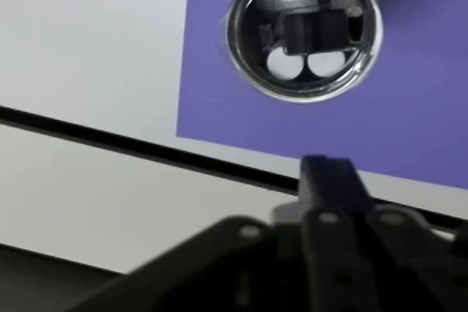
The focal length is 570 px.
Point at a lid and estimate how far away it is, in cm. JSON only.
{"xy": [301, 15], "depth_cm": 30.6}
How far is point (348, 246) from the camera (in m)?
0.115
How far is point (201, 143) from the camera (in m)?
0.478
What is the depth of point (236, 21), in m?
0.312
